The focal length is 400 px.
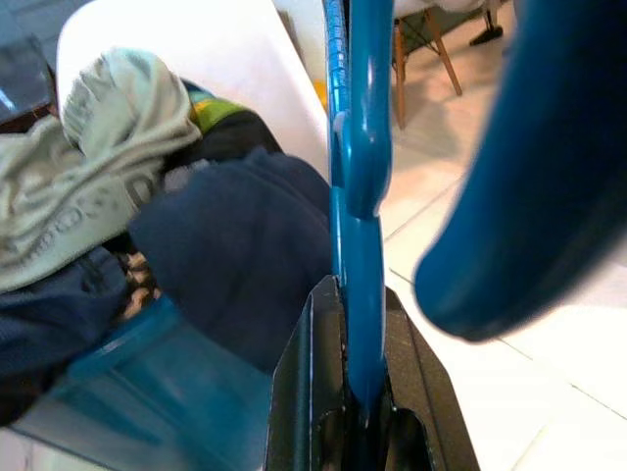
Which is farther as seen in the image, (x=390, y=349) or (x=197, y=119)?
(x=197, y=119)

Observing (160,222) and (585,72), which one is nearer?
(585,72)

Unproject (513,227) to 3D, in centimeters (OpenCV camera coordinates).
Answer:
(3.8, -0.1, 7.4)

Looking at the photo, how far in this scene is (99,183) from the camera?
22.2cm

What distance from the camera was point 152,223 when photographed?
0.210 metres

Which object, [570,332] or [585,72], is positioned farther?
[570,332]

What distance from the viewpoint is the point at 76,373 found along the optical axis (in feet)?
0.616

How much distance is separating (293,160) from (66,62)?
1.142ft

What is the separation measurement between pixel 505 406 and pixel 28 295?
29.83 inches

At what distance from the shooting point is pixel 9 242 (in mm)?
214

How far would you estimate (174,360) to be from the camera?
0.234 meters

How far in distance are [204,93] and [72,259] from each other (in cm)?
18.0

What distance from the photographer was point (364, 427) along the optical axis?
0.224ft

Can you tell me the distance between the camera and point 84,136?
0.284 metres

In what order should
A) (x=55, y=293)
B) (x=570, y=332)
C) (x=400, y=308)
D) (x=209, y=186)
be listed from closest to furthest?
(x=400, y=308) < (x=55, y=293) < (x=209, y=186) < (x=570, y=332)

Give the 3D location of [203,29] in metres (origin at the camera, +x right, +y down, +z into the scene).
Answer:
(-0.116, -0.216, 0.411)

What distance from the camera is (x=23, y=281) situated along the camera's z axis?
0.196m

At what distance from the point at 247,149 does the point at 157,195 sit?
7.9 cm

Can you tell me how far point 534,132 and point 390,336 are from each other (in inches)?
1.73

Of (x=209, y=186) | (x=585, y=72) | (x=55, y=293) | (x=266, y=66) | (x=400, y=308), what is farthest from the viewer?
(x=266, y=66)

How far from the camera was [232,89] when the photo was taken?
0.417m

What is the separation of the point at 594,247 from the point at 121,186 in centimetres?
23.1

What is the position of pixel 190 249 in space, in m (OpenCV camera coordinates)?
(-0.065, 0.008, 0.209)
